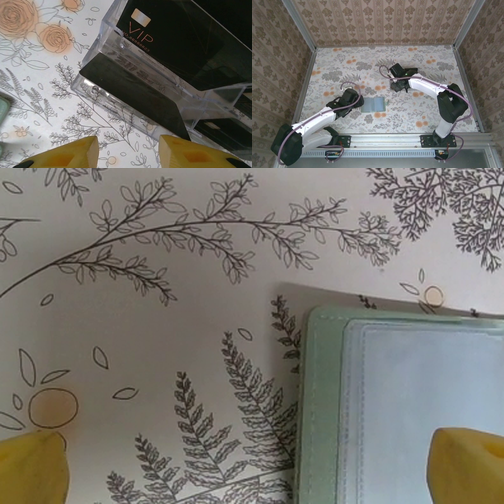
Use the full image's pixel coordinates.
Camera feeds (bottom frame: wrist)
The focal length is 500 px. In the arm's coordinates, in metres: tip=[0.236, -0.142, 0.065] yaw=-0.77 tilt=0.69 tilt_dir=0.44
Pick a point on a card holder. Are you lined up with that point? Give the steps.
Card holder: pixel (428, 397)
Spot straight below the gripper: (198, 421)
Error right in the picture ≈ 0.071 m
Error up in the picture ≈ 0.005 m
Picture right, in the arm's axes = (cos(yaw), sin(yaw)) = (cos(-0.77), sin(-0.77)) = (0.718, -0.696)
Picture up, in the arm's axes = (-sin(yaw), cos(yaw)) = (0.696, 0.718)
Move = error right · picture right + error up · picture up = 0.071 · (0.718, -0.696) + 0.005 · (0.696, 0.718) = (0.054, -0.046) m
New position = tip + move = (0.236, -0.142) + (0.054, -0.046) = (0.290, -0.188) m
Length of the move = √(0.054² + (-0.046)²) = 0.071 m
Lined up (within 0.02 m)? 0.071 ≥ 0.02, so no
